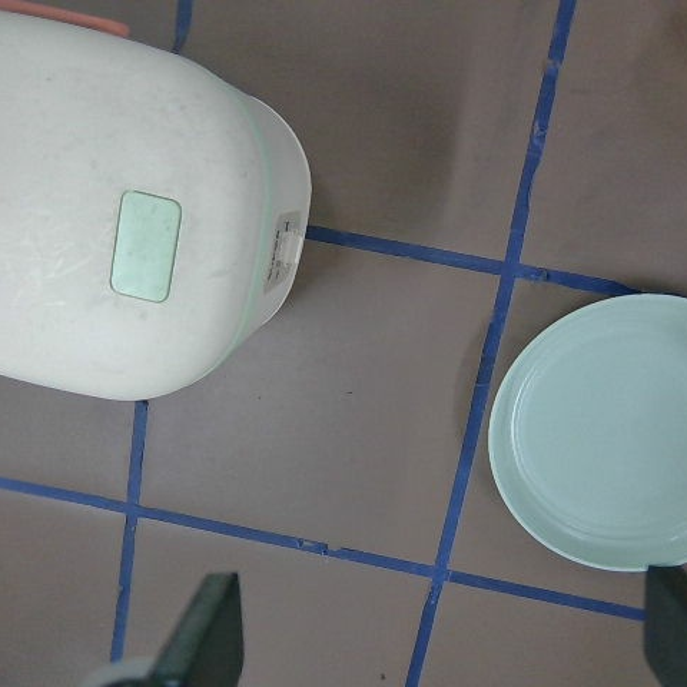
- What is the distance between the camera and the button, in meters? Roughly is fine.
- Relative to the camera, the button sits at a depth of 0.28 m.
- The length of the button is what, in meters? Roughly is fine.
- The overall length of the button works out to 0.04 m.
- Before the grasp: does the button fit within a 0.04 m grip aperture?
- Yes.
